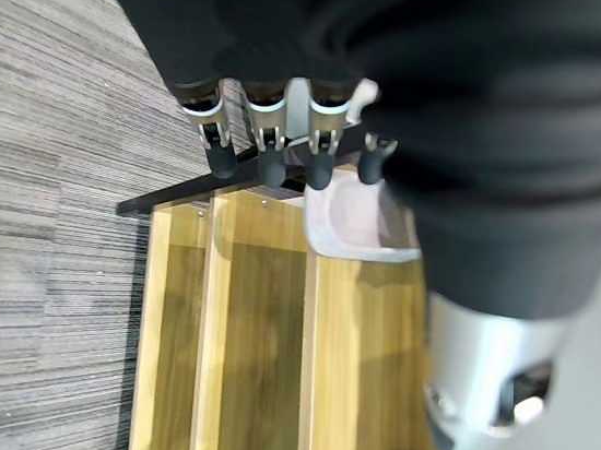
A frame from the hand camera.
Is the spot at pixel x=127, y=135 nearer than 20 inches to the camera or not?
nope

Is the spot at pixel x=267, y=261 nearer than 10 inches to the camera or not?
nope

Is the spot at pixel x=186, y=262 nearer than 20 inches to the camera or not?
nope

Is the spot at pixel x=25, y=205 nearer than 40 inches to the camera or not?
yep

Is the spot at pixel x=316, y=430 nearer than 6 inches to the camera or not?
nope

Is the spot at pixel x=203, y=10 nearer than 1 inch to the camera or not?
nope

